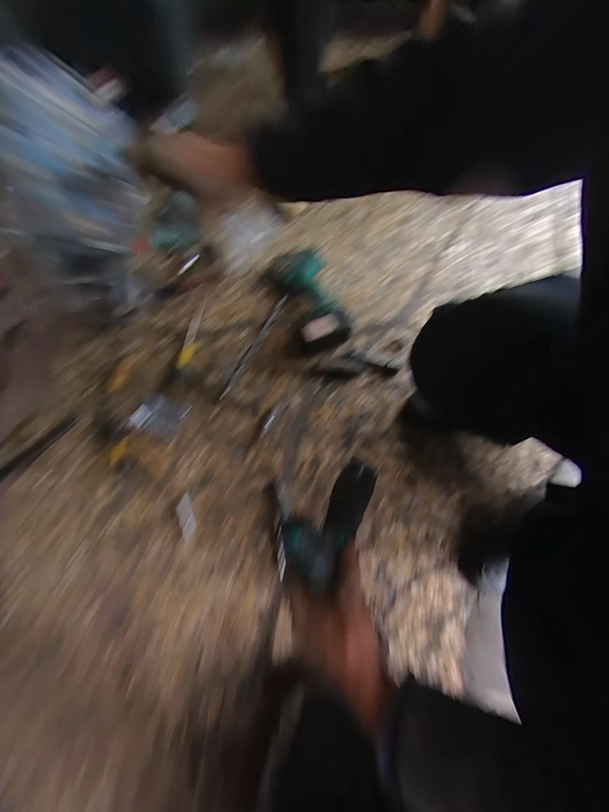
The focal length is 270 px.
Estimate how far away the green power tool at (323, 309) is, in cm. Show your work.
Edge pixels: (289, 252), (329, 350)
Physical size across the line of sight ~ 24.8 cm
Apparent size = sqrt((329 - 289)**2 + (350 - 252)**2) = 106 px
Depth = focal length * physical size / apparent size = 270 * 24.8 / 106 = 63.2 cm
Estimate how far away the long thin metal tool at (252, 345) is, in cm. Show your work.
Edge pixels: (286, 294), (218, 399)
Physical size across the line of sight ~ 29.7 cm
Apparent size = sqrt((286 - 218)**2 + (399 - 294)**2) = 125 px
Depth = focal length * physical size / apparent size = 270 * 29.7 / 125 = 64.2 cm
